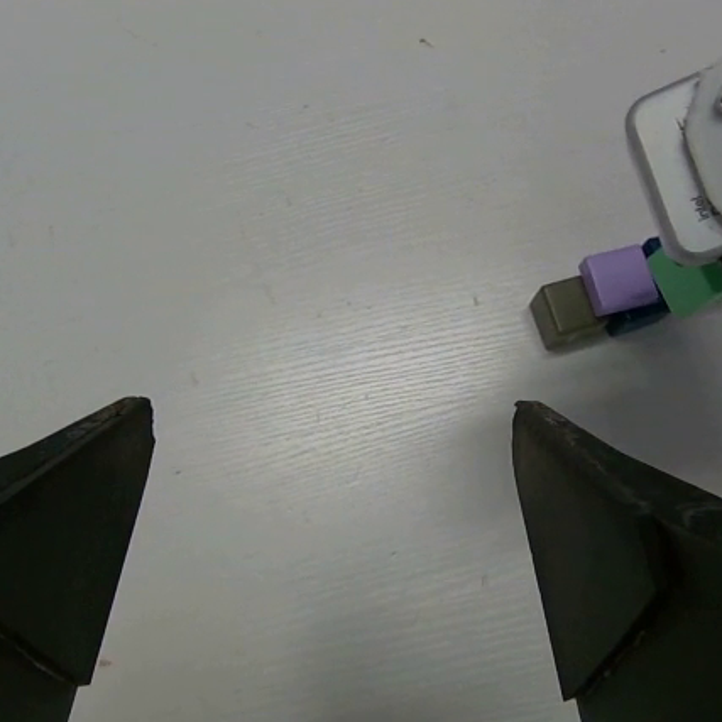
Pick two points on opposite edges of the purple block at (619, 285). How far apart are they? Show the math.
Physical size: about 3.2 cm
Edge pixels: (610, 250), (626, 310)
Apparent size = sqrt((626 - 610)^2 + (310 - 250)^2) = 62 px
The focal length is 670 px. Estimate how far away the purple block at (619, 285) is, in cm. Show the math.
Depth = focal length * physical size / apparent size = 670 * 3.2 / 62 = 34.6 cm
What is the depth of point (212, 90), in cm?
42.7
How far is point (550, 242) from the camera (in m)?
0.391
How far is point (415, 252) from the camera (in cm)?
39.3
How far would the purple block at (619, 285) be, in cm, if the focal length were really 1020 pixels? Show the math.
Depth = focal length * physical size / apparent size = 1020 * 3.2 / 62 = 52.6 cm
